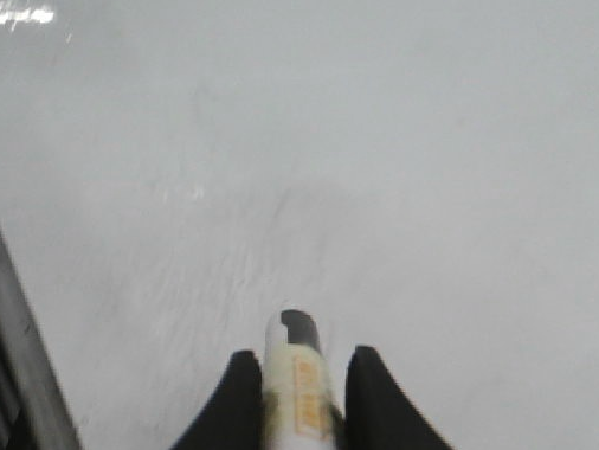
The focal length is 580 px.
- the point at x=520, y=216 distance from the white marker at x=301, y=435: 214 mm
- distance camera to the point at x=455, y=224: 285 mm
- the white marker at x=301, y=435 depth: 95 mm
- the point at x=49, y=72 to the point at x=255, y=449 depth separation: 324 mm
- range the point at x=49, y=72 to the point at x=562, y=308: 362 mm
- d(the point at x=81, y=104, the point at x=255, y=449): 352 mm
